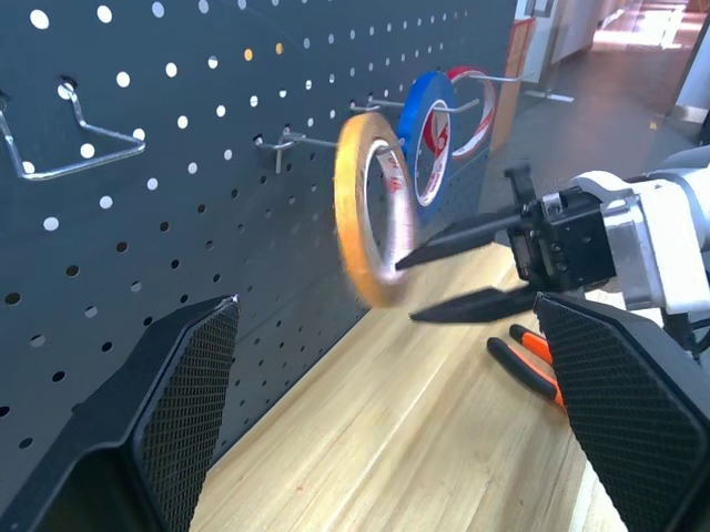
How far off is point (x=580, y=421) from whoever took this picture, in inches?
Approximately 3.4 inches.
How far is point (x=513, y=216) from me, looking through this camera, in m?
Approximately 0.247 metres.
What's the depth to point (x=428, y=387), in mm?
Approximately 377 millimetres.
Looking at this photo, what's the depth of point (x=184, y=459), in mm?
Approximately 70 millimetres.
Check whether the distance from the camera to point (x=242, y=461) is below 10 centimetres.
No.
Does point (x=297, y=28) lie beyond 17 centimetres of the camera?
Yes.
